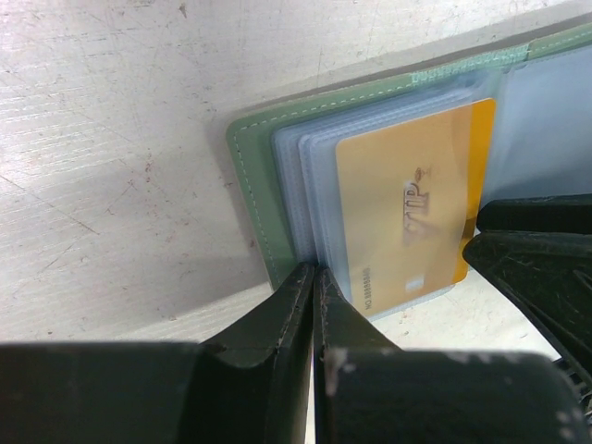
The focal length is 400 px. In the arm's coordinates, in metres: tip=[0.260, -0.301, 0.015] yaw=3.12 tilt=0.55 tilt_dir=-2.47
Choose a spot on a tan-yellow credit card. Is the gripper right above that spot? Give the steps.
Tan-yellow credit card: at (409, 203)
Going straight down, the gripper lands at: (305, 260)
Offset right in the image ≈ 0.032 m
Offset up in the image ≈ 0.026 m
Image right, in the arm's axes = (cos(yaw), sin(yaw)) = (cos(3.12), sin(3.12)) = (-1.000, 0.022)
Image up, in the arm's axes = (-sin(yaw), cos(yaw)) = (-0.022, -1.000)
Move = offset right * image right + offset up * image up = 0.032 * (-1.000, 0.022) + 0.026 * (-0.022, -1.000) = (-0.033, -0.025) m
Goal = tip + move = (0.260, -0.301) + (-0.033, -0.025) = (0.227, -0.326) m
Distance to move = sqrt((-0.033)^2 + (-0.025)^2) = 0.041 m
Lined up (within 0.02 m)? 0.041 >= 0.02, so no
